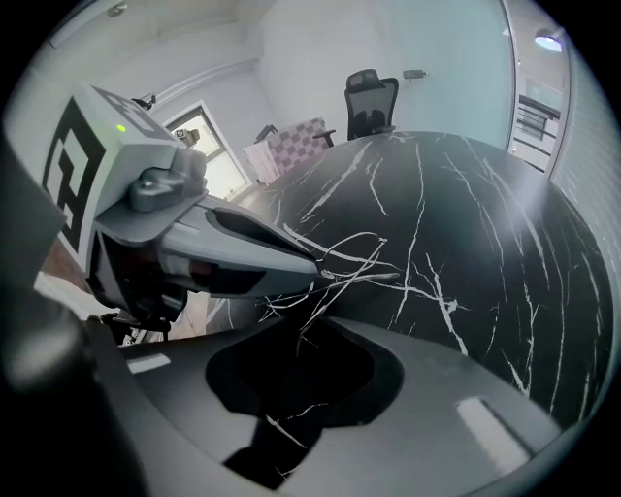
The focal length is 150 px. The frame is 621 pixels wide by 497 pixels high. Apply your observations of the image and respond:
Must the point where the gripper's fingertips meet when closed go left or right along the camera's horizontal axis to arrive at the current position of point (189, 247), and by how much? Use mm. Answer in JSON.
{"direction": "left", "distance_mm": 47}

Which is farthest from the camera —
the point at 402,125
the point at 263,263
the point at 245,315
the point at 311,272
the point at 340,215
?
the point at 402,125

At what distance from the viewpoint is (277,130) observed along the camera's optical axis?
1.314 meters

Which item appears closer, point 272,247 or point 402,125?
point 272,247

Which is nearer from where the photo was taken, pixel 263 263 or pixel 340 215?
pixel 263 263

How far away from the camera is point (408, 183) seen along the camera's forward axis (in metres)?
0.206

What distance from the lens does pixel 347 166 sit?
31.5cm

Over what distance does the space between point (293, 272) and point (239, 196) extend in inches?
117.42

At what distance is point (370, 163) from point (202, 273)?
0.358 m

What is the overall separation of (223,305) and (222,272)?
15.3 cm

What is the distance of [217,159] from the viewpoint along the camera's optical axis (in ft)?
7.367

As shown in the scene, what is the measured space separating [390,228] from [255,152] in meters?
1.638

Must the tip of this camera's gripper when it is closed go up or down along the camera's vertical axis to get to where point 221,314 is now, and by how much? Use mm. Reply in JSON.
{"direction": "down", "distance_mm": 43}

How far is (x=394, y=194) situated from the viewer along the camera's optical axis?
20.2cm

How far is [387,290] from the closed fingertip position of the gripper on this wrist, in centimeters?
8.3

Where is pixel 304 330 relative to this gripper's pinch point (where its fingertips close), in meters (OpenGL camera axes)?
(0.002, -0.034, -0.028)

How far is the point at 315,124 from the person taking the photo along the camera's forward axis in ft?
3.863

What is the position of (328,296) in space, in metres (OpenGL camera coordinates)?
(0.019, -0.053, -0.142)

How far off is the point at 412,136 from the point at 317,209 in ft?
1.437

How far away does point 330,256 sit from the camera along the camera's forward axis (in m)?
0.172

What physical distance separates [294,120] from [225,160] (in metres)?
1.470

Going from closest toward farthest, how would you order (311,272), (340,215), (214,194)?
1. (311,272)
2. (340,215)
3. (214,194)

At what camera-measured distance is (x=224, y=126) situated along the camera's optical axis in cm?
186.6

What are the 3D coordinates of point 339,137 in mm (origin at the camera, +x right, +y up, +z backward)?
(411, 1484, -1725)

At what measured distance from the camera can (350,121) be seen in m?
1.149

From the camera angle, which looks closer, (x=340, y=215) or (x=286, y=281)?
(x=286, y=281)

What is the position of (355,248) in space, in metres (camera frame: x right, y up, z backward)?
(0.055, -0.004, -0.167)
